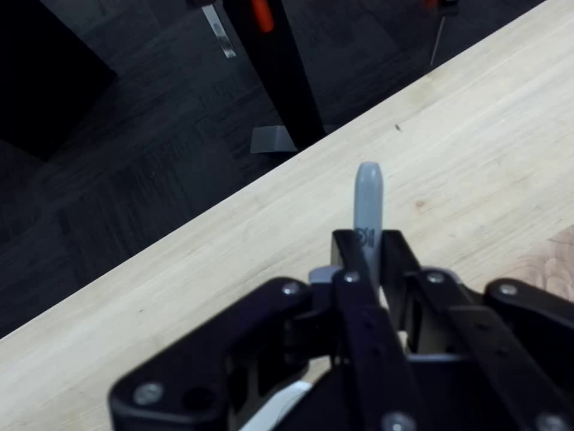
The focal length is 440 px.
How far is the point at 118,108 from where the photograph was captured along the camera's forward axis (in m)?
1.501

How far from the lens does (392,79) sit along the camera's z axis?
4.219 ft

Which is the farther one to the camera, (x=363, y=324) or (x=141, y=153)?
(x=141, y=153)

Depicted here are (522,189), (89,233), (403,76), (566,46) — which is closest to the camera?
(522,189)

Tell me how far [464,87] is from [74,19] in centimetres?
174.9

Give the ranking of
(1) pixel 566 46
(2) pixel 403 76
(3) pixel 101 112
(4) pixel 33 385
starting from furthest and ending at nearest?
(3) pixel 101 112 → (2) pixel 403 76 → (4) pixel 33 385 → (1) pixel 566 46

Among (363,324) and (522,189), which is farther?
(522,189)

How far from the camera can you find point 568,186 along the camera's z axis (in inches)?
11.73

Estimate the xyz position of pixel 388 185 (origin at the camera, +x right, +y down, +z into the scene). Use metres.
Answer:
(0.075, -0.022, 0.326)

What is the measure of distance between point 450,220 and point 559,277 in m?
0.076

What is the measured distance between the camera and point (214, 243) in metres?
0.344

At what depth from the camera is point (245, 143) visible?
1352mm

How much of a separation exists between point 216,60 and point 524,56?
1.274m

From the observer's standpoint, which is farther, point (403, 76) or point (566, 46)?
point (403, 76)

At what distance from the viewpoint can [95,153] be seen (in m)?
1.470

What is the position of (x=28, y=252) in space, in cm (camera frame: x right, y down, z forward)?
(-83.1, 11.9, 142.0)

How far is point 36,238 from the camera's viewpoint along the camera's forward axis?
142.9 cm

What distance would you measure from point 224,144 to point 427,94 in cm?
108.0

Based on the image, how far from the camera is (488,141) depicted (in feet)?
1.043

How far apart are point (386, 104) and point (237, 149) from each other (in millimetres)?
1042

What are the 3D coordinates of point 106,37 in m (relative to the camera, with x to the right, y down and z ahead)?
(-0.655, -0.647, 1.601)

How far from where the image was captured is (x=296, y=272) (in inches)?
12.75

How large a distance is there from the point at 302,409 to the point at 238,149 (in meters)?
1.300
